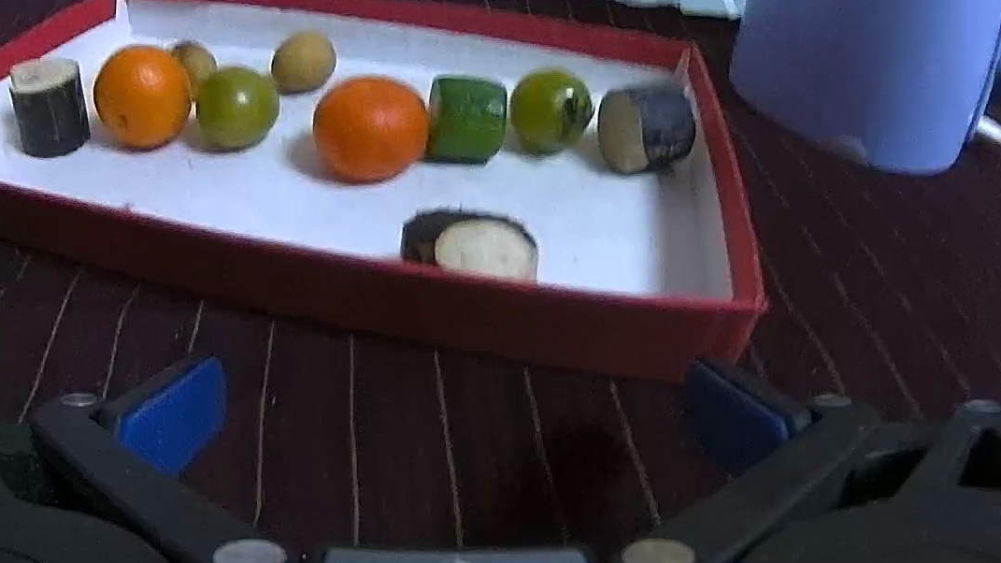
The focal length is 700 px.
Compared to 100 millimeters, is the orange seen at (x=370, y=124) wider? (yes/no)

no

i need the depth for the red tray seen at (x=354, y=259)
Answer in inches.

roughly 6.9 inches

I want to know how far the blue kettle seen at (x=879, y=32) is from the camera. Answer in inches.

roughly 11.0 inches

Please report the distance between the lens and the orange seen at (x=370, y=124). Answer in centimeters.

roughly 24.6 centimeters

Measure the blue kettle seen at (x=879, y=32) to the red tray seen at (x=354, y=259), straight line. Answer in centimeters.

roughly 26.5 centimeters

